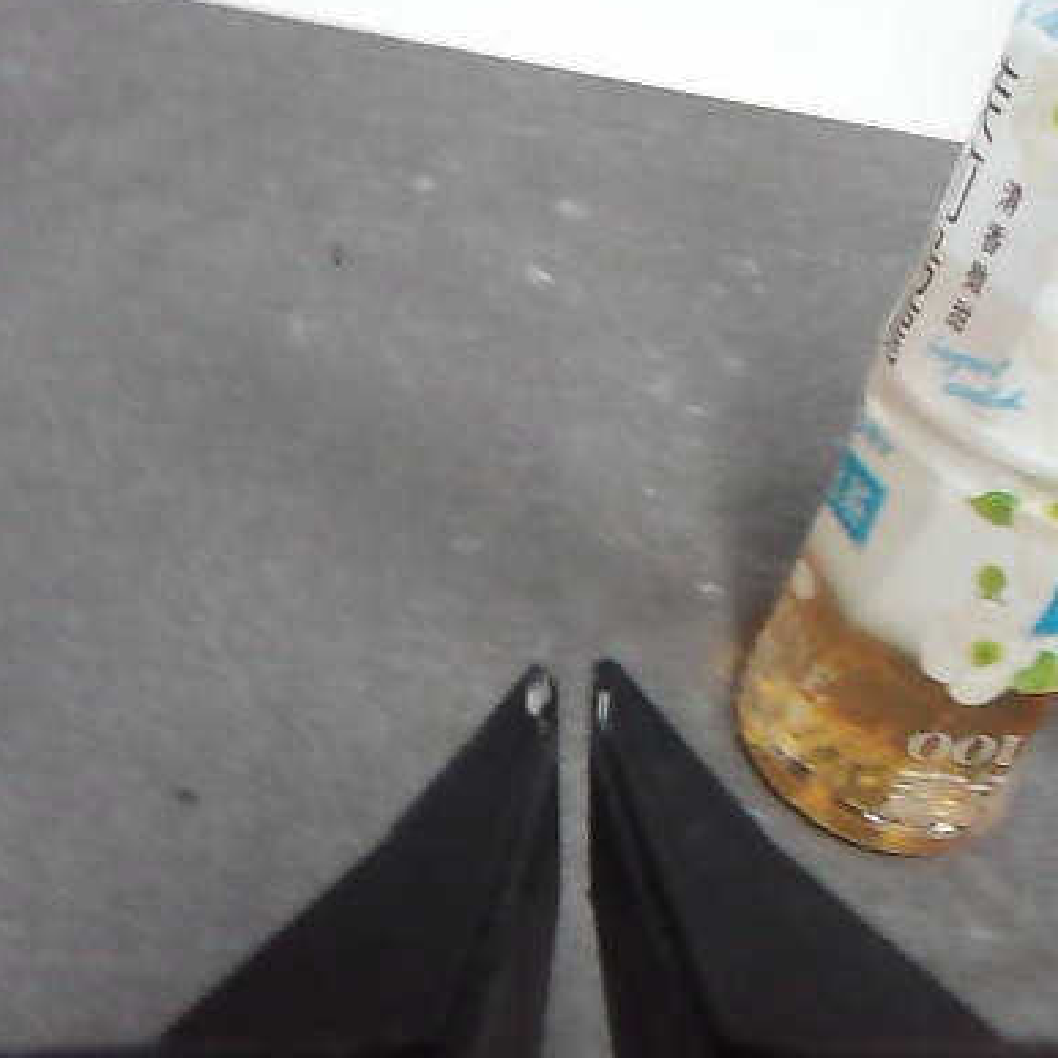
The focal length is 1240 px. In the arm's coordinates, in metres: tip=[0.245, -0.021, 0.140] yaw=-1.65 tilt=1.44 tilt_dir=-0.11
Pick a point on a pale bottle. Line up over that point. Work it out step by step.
Pale bottle: pixel (1056, 348)
Going straight down, the gripper lands: below the picture
Offset right in the picture ≈ 0.079 m
Offset up in the picture ≈ 0.094 m
Picture right, in the arm's axes = (cos(yaw), sin(yaw)) = (cos(-1.65), sin(-1.65)) = (-0.079, -0.997)
Picture up, in the arm's axes = (-sin(yaw), cos(yaw)) = (0.997, -0.079)
Move = offset right × picture right + offset up × picture up = 0.079 × (-0.079, -0.997) + 0.094 × (0.997, -0.079) = (0.087, -0.086) m
Goal = tip + move = (0.245, -0.021) + (0.087, -0.086) = (0.332, -0.107) m
Length of the move = √(0.087² + (-0.086)²) = 0.122 m
Already lined up (within 0.02 m)? 0.122 ≥ 0.02, so no
